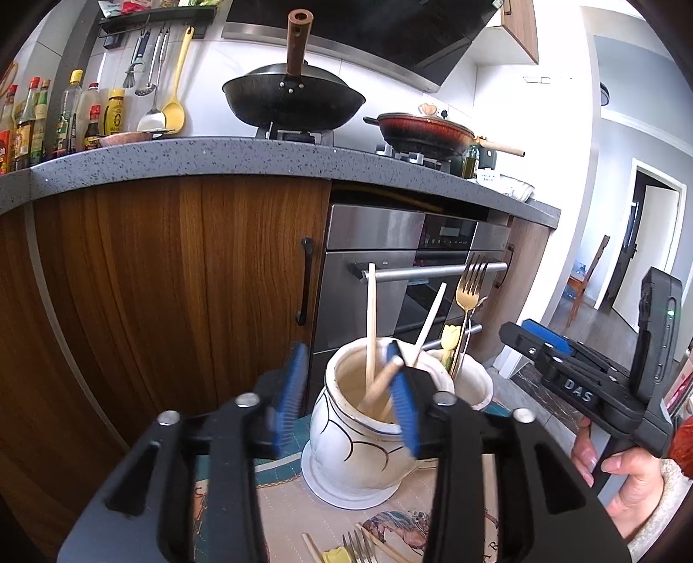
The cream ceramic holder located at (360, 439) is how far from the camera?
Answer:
Around 14 cm.
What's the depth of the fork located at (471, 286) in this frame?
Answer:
Around 25 cm.
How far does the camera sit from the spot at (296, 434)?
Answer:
Around 25 cm.
